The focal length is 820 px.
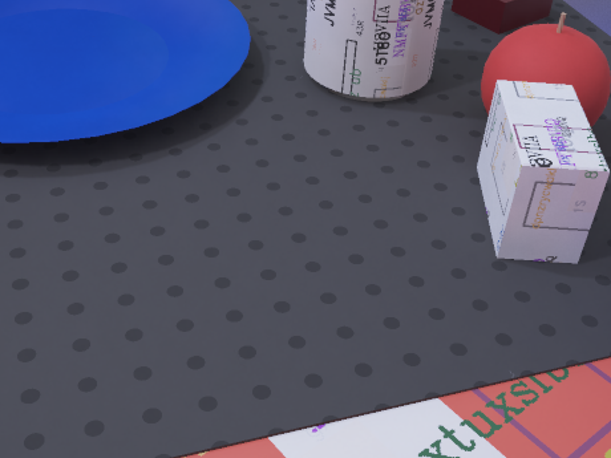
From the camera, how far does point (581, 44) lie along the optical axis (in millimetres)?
419

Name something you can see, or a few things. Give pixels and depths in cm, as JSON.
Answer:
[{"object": "box", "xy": [539, 171], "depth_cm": 34.6}]

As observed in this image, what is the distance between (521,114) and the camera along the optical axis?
1.230ft

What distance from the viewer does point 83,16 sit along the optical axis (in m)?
0.54

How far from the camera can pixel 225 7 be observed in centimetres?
52.8

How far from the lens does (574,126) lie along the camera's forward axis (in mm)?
369

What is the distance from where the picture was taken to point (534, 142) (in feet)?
1.17

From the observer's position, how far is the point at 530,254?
0.38 metres
